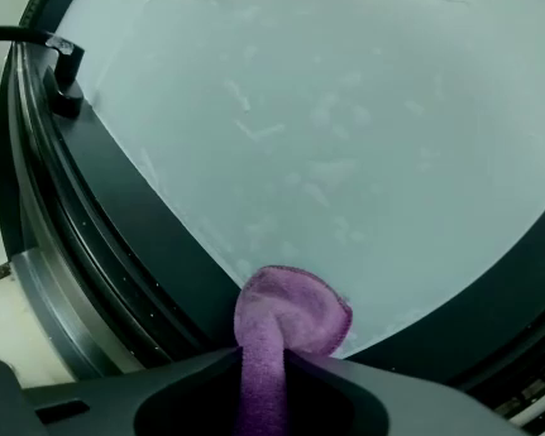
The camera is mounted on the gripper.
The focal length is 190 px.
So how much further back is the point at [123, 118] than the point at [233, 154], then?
25 millimeters.

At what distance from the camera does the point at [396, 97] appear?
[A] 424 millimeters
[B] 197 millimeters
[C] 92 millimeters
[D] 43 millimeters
[C]

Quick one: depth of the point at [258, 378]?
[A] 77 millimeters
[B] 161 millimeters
[A]

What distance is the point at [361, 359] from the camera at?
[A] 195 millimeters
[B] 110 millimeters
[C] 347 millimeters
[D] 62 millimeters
[B]

